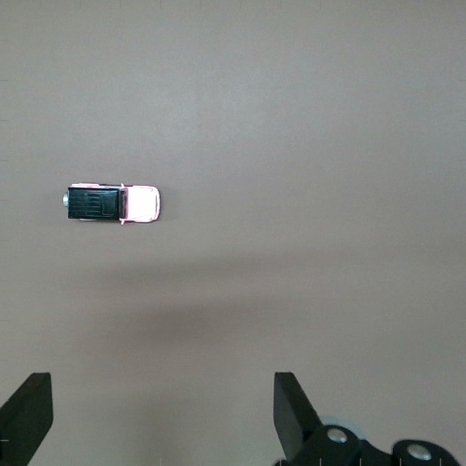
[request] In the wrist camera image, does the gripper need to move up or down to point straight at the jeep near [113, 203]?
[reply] The gripper should go up.
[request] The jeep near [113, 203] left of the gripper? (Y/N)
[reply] Y
